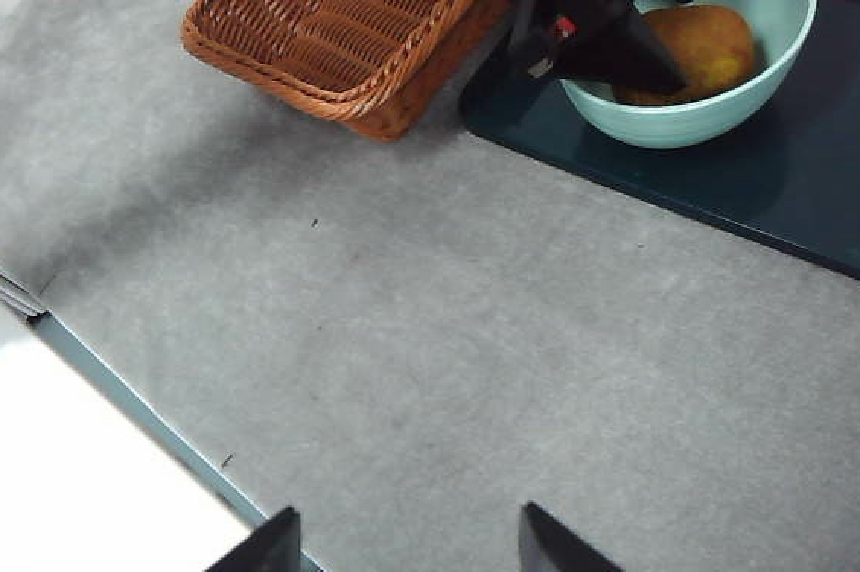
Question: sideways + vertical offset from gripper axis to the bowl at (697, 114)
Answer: It's 13.0 cm right and 6.4 cm up.

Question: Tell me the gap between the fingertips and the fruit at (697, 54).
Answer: It's 30.9 cm.

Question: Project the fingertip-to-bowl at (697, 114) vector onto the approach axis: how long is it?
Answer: 22.4 cm more.

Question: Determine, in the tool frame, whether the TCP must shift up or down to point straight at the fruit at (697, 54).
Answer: Move up.

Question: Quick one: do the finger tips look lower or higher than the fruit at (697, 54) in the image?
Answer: In the image, the finger tips appear lower than the fruit at (697, 54).

